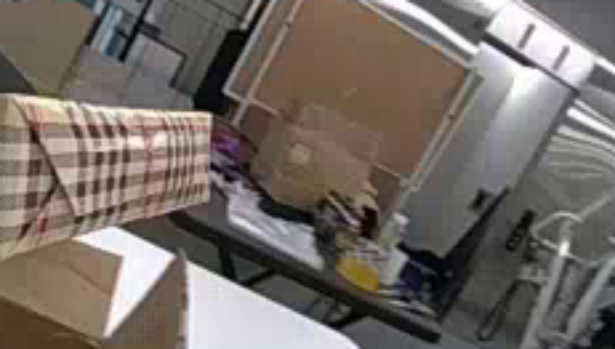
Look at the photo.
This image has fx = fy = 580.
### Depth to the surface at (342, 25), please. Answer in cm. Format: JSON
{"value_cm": 348.3}

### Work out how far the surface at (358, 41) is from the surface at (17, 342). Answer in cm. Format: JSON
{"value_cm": 335.4}

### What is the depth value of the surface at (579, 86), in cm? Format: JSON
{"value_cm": 445.0}

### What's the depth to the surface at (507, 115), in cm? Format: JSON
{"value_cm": 498.6}

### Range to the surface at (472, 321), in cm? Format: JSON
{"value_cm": 472.4}

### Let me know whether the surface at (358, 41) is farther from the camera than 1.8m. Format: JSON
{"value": true}

